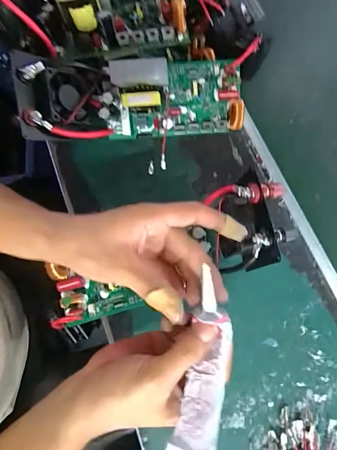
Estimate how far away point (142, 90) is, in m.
0.36
